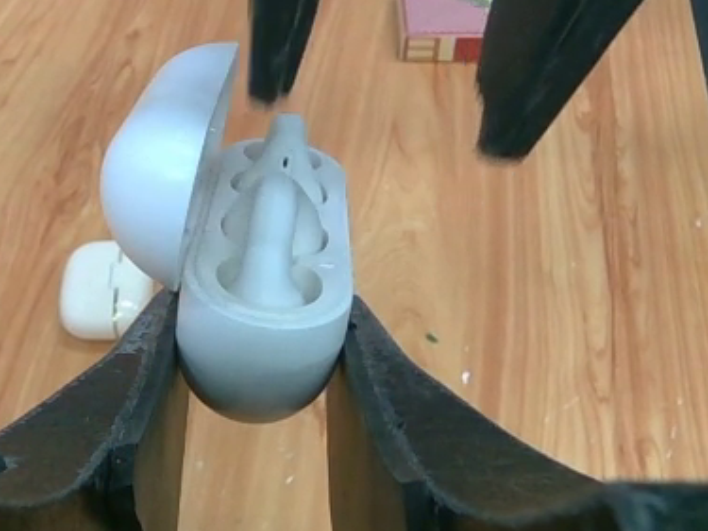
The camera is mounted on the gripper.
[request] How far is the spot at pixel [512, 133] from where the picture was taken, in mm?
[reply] approximately 110 mm
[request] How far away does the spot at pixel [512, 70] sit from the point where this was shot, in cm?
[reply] approximately 10.6 cm
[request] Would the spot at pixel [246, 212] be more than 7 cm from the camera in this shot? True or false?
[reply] true
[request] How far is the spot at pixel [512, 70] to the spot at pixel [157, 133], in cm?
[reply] approximately 4.7 cm
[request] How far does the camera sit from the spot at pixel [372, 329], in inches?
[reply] approximately 5.0 in
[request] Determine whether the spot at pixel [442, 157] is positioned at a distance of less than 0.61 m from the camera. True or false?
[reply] true
